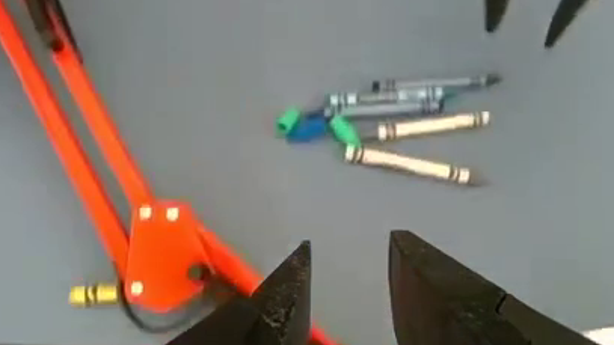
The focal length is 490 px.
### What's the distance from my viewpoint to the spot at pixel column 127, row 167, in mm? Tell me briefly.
It's roughly 249mm from the lens.

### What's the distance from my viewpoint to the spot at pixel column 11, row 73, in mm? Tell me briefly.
It's roughly 313mm from the lens.

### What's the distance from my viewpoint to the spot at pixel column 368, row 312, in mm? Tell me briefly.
It's roughly 267mm from the lens.

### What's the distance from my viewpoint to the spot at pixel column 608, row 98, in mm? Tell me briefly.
It's roughly 353mm from the lens.

